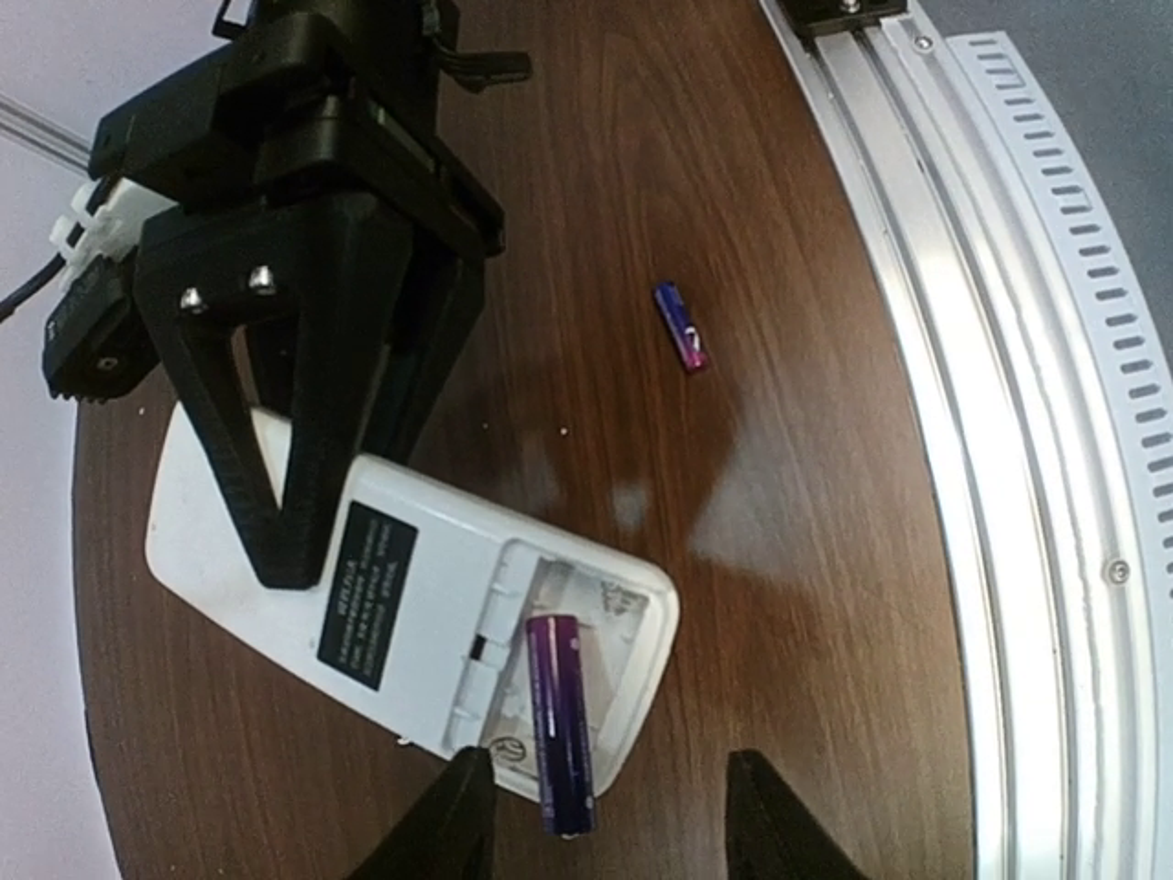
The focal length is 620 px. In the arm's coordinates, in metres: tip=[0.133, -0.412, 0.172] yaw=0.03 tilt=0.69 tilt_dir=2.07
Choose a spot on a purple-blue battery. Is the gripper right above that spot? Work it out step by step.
Purple-blue battery: pixel (552, 637)
Where the gripper would land: (643, 749)
Gap right in the image: about -0.015 m
Gap up in the image: about 0.023 m
Image right, in the arm's axes = (cos(yaw), sin(yaw)) = (cos(0.03), sin(0.03)) = (1.000, 0.030)
Image up, in the arm's axes = (-sin(yaw), cos(yaw)) = (-0.030, 1.000)
Move = gap right * image right + gap up * image up = -0.015 * (1.000, 0.030) + 0.023 * (-0.030, 1.000) = (-0.016, 0.023) m
Goal = tip + move = (0.133, -0.412) + (-0.016, 0.023) = (0.117, -0.389) m
Distance to move = sqrt((-0.016)^2 + 0.023^2) = 0.028 m
Lined up (within 0.02 m)? 0.028 >= 0.02, so no
